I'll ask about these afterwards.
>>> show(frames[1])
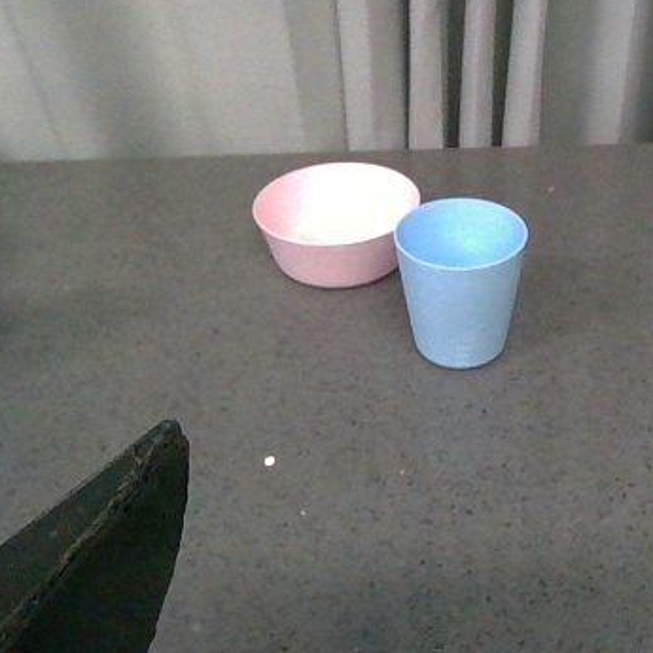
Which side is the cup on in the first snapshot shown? Right
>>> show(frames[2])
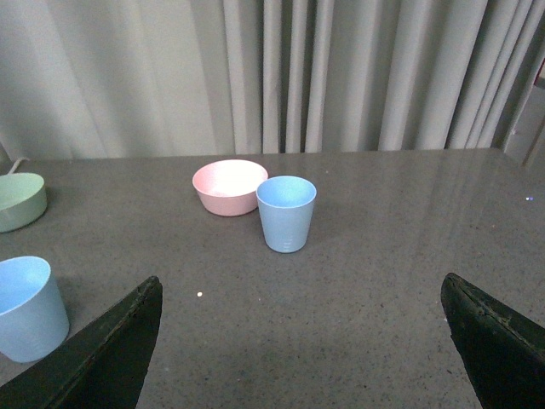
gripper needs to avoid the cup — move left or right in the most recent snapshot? Right
